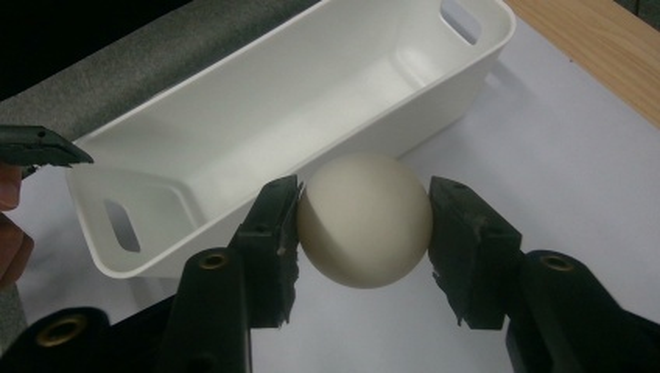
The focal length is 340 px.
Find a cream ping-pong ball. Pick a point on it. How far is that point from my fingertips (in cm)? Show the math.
Where the fingertips would meet: at (356, 205), depth: about 11.2 cm
Cream ping-pong ball: at (365, 215), depth: about 8.8 cm
Forward = object depth - fingertip depth = 8.8 - 11.2 = -2.4 cm
Right of the fingertips: about 0.0 cm
Down from the fingertips: about 0.1 cm
Distance = sqrt(forward^2 + right^2 + down^2) = sqrt((-2.4)^2 + 0.0^2 + 0.1^2) = 2.4 cm
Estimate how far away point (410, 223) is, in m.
0.089
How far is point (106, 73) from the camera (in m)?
1.273
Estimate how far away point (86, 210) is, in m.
0.199
